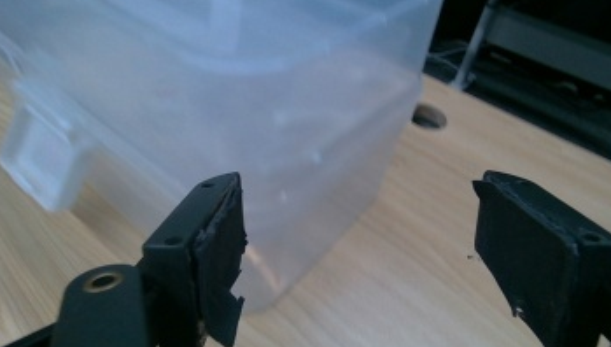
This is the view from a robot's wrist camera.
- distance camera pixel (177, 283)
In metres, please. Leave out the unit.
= 0.068
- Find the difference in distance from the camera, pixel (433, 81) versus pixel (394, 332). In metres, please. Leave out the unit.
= 0.235
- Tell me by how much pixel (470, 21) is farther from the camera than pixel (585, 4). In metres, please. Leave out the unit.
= 0.420
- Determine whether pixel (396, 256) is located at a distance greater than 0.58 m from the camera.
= No.
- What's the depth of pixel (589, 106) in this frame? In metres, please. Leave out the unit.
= 1.712
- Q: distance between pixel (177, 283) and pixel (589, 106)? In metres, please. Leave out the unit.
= 2.164
